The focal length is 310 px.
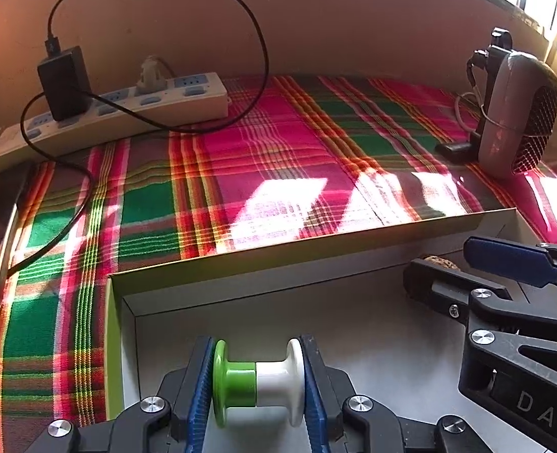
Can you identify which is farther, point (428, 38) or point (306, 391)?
point (428, 38)

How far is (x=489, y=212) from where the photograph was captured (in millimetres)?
160

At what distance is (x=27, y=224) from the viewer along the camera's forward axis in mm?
177

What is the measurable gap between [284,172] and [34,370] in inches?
7.97

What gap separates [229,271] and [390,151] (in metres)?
0.202

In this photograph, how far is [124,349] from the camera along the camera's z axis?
10.8 centimetres

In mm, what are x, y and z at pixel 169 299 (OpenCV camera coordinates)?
(-50, 33, 133)

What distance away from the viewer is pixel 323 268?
0.492 ft

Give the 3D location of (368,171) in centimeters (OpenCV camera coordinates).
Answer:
(7.0, -4.3, 23.3)

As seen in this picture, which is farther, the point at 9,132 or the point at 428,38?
the point at 428,38

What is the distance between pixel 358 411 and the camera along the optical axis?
70mm

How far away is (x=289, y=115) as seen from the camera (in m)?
0.296

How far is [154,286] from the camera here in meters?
0.124

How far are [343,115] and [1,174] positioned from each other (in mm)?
347

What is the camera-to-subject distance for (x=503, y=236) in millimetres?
180

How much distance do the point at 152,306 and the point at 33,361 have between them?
0.245 ft

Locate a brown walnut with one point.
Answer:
[440, 262]

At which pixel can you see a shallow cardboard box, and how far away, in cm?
[305, 249], 13.7 cm

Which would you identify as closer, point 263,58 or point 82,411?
point 82,411
